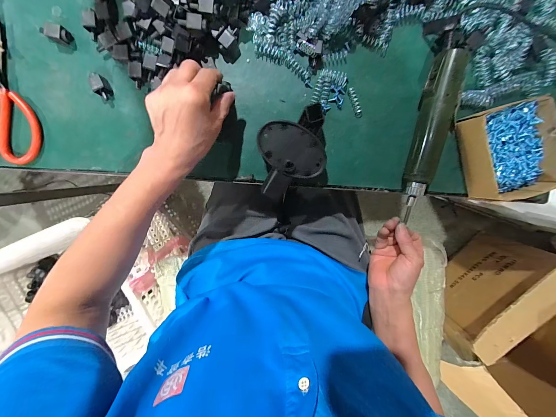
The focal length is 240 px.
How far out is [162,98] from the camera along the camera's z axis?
269mm

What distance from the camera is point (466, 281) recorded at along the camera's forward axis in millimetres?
959

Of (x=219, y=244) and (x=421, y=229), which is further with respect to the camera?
(x=421, y=229)

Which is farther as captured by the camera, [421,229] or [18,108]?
[421,229]

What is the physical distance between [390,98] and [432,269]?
16.18 inches

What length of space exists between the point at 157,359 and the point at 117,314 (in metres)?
1.02

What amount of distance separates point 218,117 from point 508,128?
40.3 cm

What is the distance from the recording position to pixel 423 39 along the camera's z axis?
0.35 m

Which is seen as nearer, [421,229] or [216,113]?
[216,113]

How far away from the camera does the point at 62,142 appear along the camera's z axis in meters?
0.35

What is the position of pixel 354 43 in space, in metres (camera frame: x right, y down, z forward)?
(0.111, -0.238, 0.352)

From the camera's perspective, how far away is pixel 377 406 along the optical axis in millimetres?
202

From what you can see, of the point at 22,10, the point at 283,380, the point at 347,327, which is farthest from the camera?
the point at 22,10

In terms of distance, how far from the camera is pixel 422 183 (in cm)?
36.1

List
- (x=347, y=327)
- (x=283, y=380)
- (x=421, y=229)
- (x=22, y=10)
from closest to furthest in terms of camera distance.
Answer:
(x=283, y=380), (x=347, y=327), (x=22, y=10), (x=421, y=229)

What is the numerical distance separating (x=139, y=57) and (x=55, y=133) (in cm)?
16.4

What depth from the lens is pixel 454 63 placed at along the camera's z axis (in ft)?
1.07

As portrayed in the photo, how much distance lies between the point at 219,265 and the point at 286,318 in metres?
0.16

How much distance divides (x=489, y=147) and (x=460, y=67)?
0.12 meters

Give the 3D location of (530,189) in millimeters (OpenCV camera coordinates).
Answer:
(366, -27, 352)

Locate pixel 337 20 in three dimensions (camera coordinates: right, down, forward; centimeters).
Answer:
(7.8, -24.8, 32.1)

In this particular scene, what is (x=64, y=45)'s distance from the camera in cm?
33.3

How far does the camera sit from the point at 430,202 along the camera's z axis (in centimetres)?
107.1
